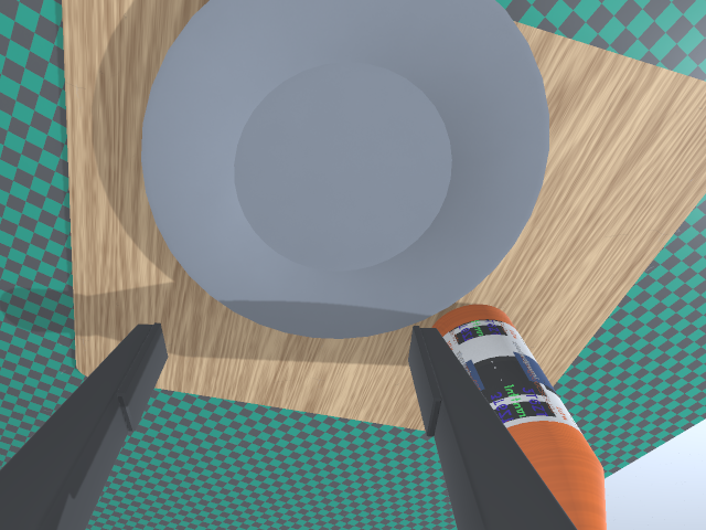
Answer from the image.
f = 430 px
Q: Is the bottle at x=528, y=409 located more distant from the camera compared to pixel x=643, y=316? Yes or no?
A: No.
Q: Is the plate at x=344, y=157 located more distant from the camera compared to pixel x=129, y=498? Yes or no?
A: No.
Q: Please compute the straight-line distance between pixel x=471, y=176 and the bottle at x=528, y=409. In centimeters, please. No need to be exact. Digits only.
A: 12
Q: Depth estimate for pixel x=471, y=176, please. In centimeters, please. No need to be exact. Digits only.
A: 23
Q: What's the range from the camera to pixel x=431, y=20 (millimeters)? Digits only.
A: 183
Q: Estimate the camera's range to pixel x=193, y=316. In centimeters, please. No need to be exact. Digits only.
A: 27
